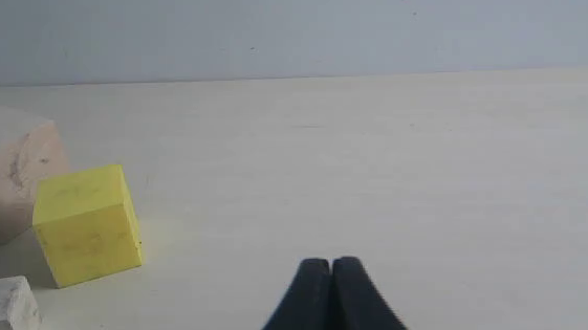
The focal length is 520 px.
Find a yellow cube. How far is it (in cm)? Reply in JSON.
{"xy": [85, 222], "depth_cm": 36.1}
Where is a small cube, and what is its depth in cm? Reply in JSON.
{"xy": [15, 314], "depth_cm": 31.7}
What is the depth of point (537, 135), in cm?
53.4
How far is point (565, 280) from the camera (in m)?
0.365
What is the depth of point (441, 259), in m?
0.388
